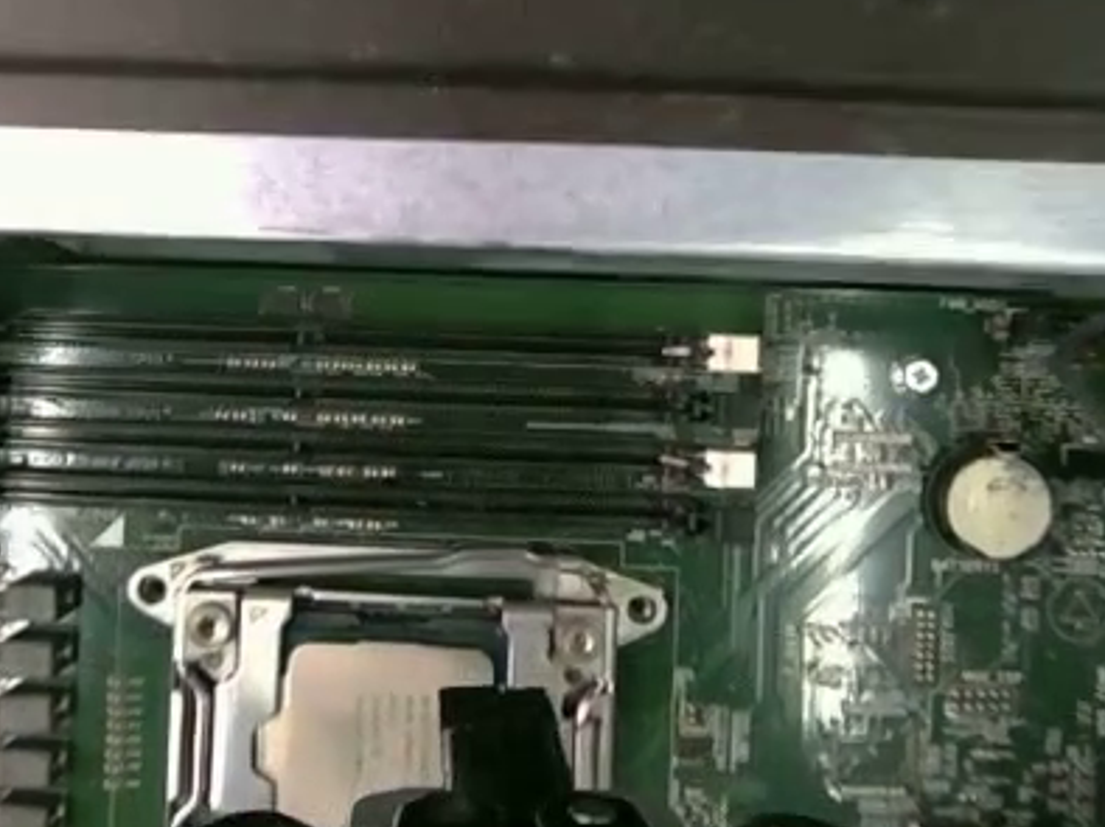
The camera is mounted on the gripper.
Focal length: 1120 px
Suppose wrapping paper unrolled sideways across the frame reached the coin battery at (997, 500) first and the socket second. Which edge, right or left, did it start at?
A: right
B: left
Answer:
A
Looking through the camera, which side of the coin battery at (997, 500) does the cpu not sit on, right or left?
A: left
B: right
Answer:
B
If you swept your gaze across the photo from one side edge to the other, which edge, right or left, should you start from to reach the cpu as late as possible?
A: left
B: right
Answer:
B
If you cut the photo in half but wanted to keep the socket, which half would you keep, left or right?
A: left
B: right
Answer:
A
